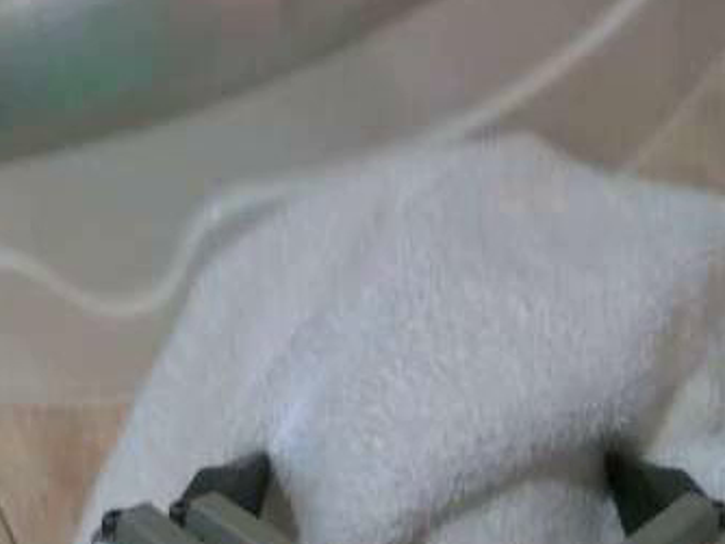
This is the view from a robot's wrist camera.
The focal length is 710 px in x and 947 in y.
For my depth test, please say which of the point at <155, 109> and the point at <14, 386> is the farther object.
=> That would be the point at <14, 386>.
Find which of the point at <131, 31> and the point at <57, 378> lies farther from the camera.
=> The point at <57, 378>, it's more distant.
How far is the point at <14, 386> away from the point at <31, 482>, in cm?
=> I'd say 5.3 cm.
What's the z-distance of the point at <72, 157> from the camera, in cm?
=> I'd estimate 39.4 cm.
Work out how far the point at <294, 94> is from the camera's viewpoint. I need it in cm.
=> 38.9 cm or so.
